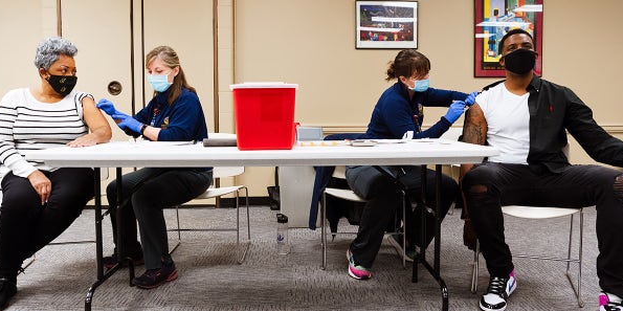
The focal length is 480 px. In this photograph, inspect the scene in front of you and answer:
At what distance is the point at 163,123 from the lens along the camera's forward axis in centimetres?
226

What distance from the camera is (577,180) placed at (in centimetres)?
191

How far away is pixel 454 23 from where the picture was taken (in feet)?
13.6

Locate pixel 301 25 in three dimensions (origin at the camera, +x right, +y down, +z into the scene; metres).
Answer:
(-0.09, -1.12, 4.10)

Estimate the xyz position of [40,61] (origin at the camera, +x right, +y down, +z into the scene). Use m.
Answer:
(-1.21, -0.42, 2.13)

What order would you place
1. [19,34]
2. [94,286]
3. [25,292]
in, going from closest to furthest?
[94,286] → [25,292] → [19,34]

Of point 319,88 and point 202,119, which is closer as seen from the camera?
point 202,119

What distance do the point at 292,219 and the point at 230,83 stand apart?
1.45 metres

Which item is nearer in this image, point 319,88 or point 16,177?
point 16,177

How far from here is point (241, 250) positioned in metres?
2.81

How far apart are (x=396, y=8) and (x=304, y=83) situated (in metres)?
1.01

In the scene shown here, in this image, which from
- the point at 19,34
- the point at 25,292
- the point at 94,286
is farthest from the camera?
the point at 19,34

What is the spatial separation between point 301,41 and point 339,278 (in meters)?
2.40

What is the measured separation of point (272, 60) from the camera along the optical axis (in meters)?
4.12

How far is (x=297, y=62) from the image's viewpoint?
413 centimetres

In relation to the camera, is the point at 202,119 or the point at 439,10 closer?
the point at 202,119

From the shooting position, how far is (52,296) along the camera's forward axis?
2.07 metres

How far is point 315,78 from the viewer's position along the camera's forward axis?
4.15 m

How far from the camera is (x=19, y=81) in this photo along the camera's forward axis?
4001 mm

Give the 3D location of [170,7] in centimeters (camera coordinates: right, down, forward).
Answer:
(-117, -123, 396)

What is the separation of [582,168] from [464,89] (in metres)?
2.34

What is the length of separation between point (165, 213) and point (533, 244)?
2792mm

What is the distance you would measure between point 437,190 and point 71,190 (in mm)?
1538
